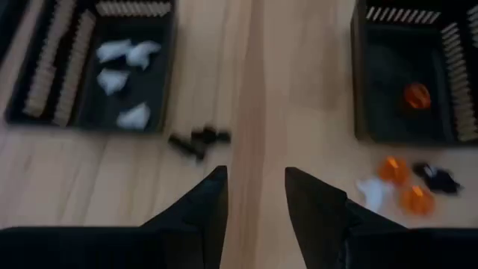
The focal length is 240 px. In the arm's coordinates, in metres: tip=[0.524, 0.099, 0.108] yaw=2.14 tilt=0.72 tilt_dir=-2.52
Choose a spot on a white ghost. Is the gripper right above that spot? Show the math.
White ghost: pixel (146, 48)
Spot straight below the gripper: (258, 203)
Offset right in the picture ~ -0.110 m
Offset up in the picture ~ 0.149 m
Picture right, in the arm's axes = (cos(yaw), sin(yaw)) = (cos(2.14), sin(2.14)) = (-0.539, 0.842)
Picture up, in the arm's axes = (-sin(yaw), cos(yaw)) = (-0.842, -0.539)
Move = offset right * picture right + offset up * picture up = -0.110 * (-0.539, 0.842) + 0.149 * (-0.842, -0.539) = (-0.066, -0.173) m
Goal = tip + move = (0.524, 0.099) + (-0.066, -0.173) = (0.458, -0.074) m
Length of the move = sqrt((-0.066)**2 + (-0.173)**2) = 0.185 m
Lined up (within 0.02 m)? 0.185 >= 0.02, so no
